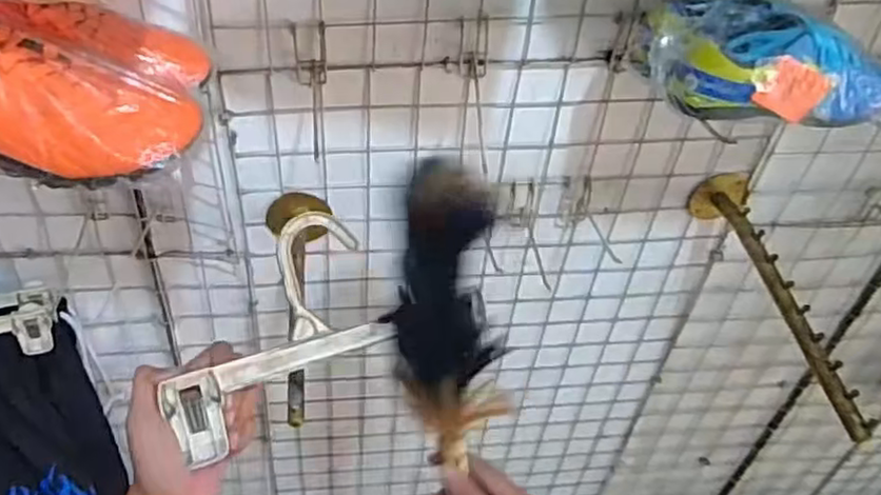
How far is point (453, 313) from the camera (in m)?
0.492
